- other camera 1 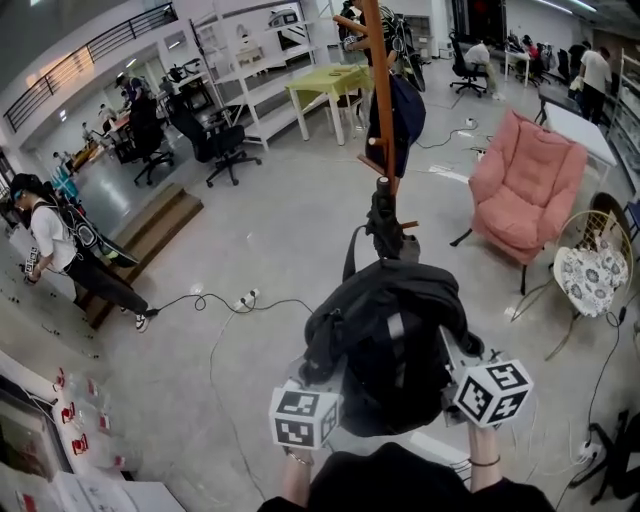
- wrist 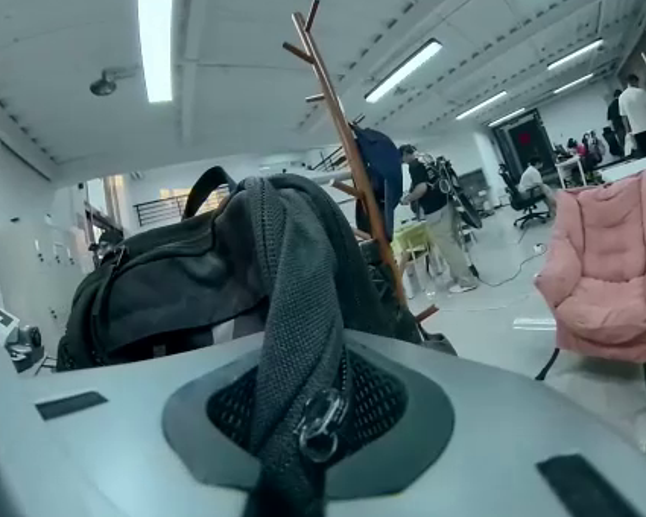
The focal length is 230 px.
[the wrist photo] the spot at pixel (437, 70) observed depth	260 cm
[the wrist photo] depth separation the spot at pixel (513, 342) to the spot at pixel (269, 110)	138 cm
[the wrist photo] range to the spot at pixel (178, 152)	283 cm
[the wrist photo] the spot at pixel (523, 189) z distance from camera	283 cm
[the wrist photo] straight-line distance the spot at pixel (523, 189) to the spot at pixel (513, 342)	289 cm
